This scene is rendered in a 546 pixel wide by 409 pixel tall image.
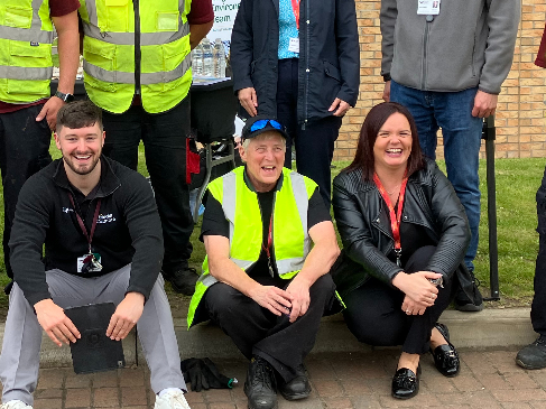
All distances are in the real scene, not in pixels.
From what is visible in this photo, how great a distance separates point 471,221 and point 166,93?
1629 millimetres

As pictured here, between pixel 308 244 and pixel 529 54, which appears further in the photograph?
pixel 529 54

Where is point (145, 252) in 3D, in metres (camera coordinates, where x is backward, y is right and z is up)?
(-3.86, -0.53, -0.20)

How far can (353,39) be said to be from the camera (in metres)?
4.57

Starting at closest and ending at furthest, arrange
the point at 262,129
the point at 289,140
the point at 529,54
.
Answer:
the point at 262,129
the point at 289,140
the point at 529,54

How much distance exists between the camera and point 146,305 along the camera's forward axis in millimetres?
3908

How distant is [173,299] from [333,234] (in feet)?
3.92

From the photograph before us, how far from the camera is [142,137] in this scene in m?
4.64

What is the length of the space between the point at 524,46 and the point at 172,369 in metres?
5.54

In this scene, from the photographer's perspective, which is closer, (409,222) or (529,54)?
(409,222)

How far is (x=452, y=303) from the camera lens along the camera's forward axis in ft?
15.9

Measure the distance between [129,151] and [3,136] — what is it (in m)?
0.66

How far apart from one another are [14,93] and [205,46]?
238 cm

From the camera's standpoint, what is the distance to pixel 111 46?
439cm

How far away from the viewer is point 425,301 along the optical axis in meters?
4.06

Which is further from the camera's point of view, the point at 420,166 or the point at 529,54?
the point at 529,54

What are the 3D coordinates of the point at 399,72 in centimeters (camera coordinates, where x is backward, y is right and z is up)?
(-464, 62, 66)

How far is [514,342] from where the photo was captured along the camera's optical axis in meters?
4.74

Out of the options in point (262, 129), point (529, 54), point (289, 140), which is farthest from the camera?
point (529, 54)

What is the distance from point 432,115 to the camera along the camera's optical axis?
4.70 metres

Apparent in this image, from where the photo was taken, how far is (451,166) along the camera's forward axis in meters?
4.69

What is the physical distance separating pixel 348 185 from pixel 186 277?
118 cm

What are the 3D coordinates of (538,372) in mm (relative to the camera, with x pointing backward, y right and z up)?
(-4463, 1198, -756)
